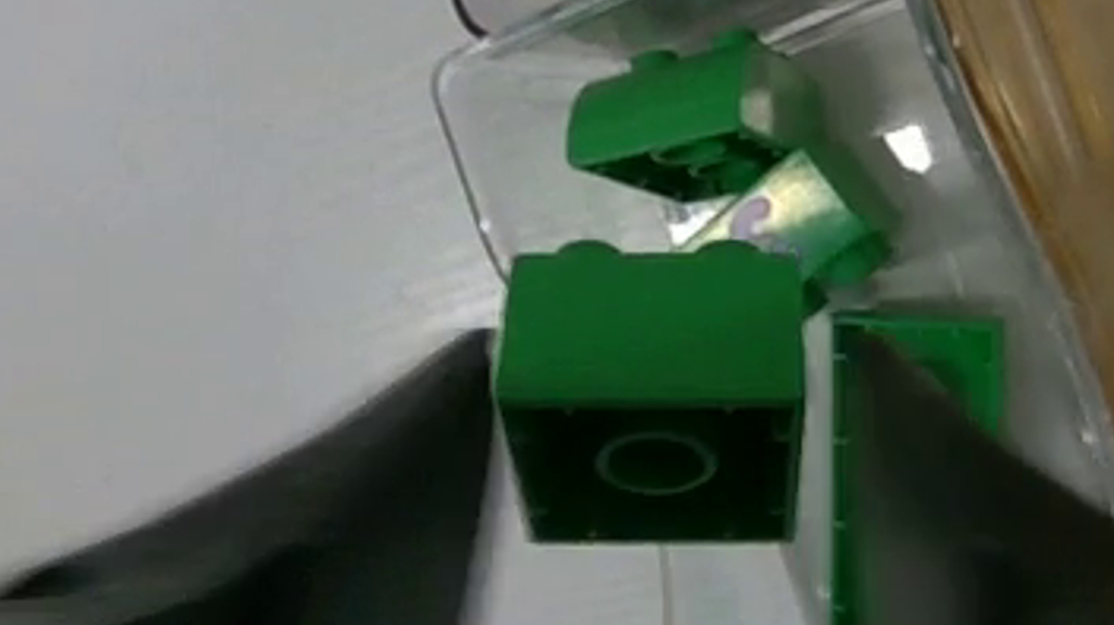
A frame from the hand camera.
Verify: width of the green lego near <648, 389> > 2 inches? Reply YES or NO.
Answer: NO
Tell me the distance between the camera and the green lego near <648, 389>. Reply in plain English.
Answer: The green lego near <648, 389> sits 5.1 inches from the camera.
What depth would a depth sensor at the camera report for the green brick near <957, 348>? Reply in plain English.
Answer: The camera's distance to the green brick near <957, 348> comes out to 8.8 inches.
